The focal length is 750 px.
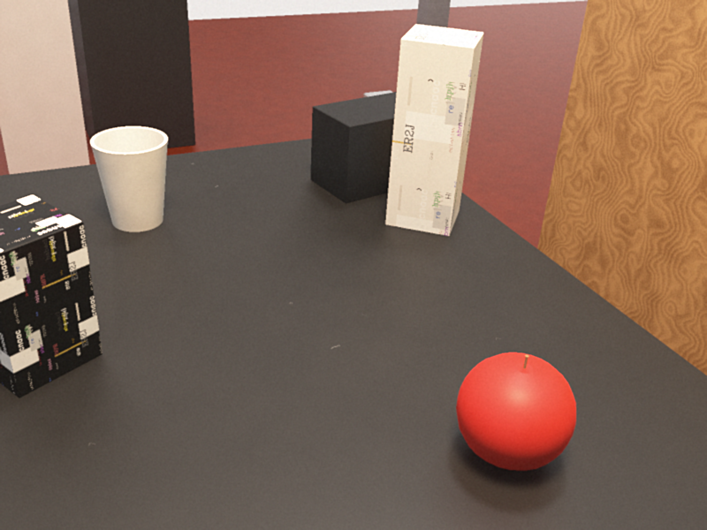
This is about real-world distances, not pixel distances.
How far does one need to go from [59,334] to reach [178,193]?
33.7cm

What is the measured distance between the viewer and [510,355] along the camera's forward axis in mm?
520

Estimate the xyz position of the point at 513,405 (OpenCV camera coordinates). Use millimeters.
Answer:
(103, 91, 486)

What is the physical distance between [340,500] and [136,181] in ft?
1.36

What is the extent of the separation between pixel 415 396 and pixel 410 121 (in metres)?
0.31

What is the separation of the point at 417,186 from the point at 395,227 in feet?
0.18

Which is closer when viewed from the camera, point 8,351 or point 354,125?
point 8,351

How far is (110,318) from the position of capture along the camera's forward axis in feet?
2.15

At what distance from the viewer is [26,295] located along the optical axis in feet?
1.75

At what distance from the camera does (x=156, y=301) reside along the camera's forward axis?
2.241ft

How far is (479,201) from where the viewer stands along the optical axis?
2863 mm

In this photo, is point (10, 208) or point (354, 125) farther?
point (354, 125)

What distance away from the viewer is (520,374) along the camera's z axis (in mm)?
499

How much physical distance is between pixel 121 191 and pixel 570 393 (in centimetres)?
48.8

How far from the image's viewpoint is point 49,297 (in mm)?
550

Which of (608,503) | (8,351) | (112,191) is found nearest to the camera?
(608,503)

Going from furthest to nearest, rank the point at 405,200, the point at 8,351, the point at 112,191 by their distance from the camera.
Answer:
the point at 405,200, the point at 112,191, the point at 8,351

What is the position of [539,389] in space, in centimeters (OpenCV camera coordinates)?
(12.2, 8.1, 49.1)

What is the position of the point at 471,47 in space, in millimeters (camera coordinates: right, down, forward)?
(113, -208, 719)

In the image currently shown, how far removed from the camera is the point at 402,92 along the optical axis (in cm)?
75.9

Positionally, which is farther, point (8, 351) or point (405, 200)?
point (405, 200)

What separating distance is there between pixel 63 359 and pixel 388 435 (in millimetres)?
258

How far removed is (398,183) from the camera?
0.81 meters
